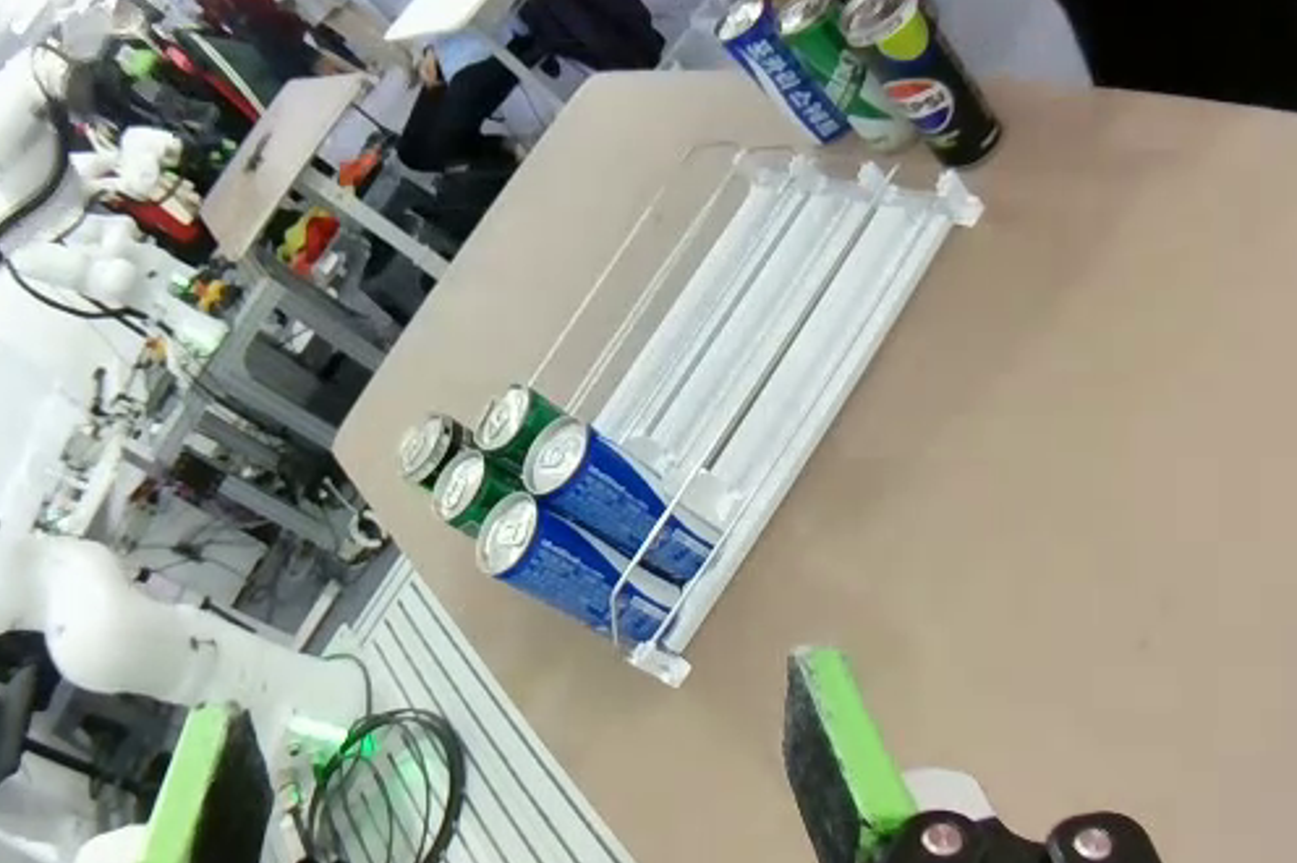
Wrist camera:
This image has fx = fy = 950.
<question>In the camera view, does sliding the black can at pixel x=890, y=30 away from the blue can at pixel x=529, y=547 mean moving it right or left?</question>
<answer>right</answer>
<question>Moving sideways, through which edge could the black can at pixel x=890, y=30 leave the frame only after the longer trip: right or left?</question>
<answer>left</answer>
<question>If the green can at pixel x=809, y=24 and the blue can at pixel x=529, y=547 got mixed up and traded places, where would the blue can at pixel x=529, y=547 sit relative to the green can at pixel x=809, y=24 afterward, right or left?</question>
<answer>right</answer>
